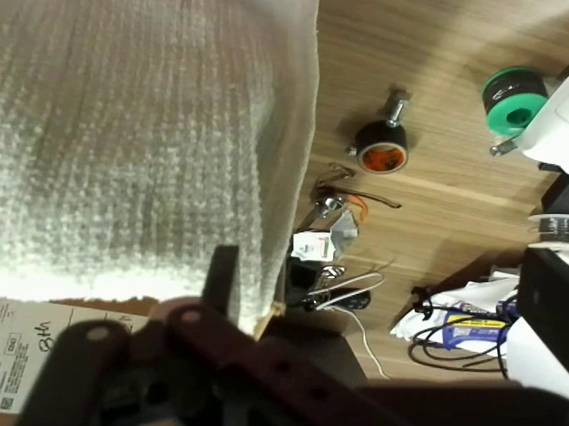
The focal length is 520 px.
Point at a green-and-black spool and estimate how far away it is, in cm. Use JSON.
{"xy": [516, 95], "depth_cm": 41.4}
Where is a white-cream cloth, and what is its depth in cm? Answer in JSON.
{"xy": [69, 112], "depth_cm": 19.3}
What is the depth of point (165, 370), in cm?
11.2
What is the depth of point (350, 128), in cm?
49.7
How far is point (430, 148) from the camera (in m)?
0.51
